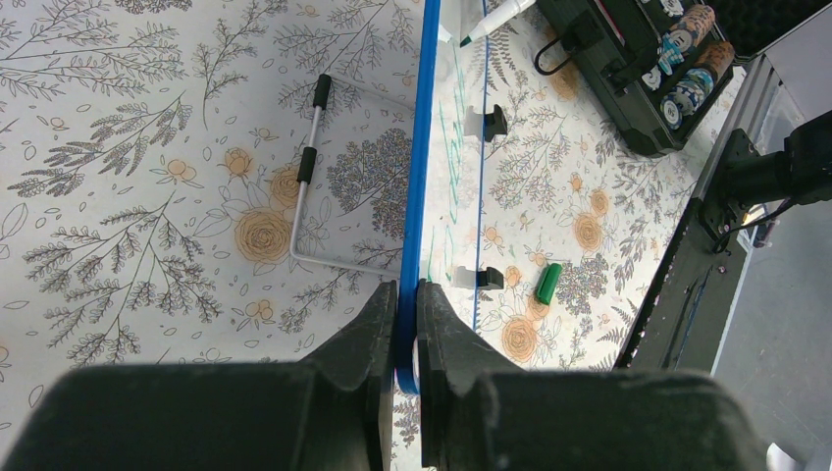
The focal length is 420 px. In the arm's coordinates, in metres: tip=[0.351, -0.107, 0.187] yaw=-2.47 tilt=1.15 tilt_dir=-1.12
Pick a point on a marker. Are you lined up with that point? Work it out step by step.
Marker: pixel (497, 22)
Spot straight below the gripper: (308, 316)
Offset right in the image ≈ 0.059 m
Offset up in the image ≈ 0.148 m
Image right, in the arm's axes = (cos(yaw), sin(yaw)) = (cos(-2.47), sin(-2.47)) = (-0.783, -0.622)
Image up, in the arm's axes = (-sin(yaw), cos(yaw)) = (0.622, -0.783)
Move = offset right × image right + offset up × image up = 0.059 × (-0.783, -0.622) + 0.148 × (0.622, -0.783) = (0.046, -0.153) m
New position = tip + move = (0.351, -0.107) + (0.046, -0.153) = (0.397, -0.260) m
Distance to move = √(0.046² + (-0.153)²) = 0.160 m
Lined up (within 0.02 m)? 0.160 ≥ 0.02, so no
